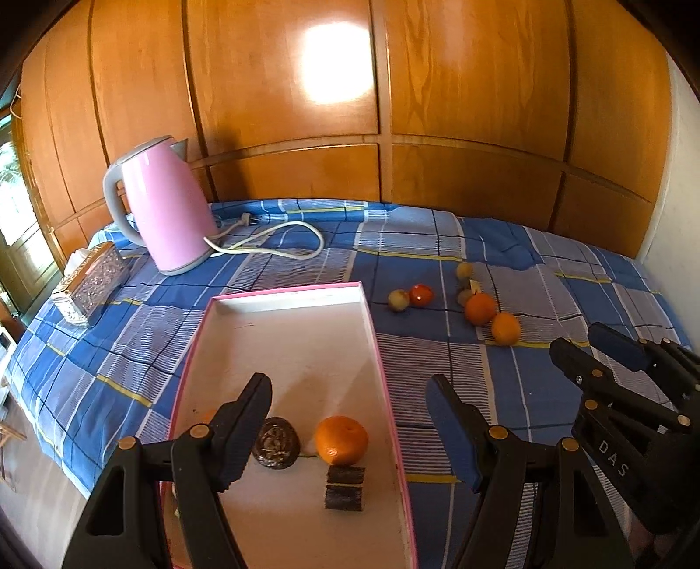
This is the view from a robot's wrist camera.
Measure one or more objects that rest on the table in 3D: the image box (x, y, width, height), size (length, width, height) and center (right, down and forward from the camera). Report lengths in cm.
red cherry tomato: [409, 284, 25, 23], [2.7, 1.8, 1.7], [8.8, 1.5, 31.9] cm

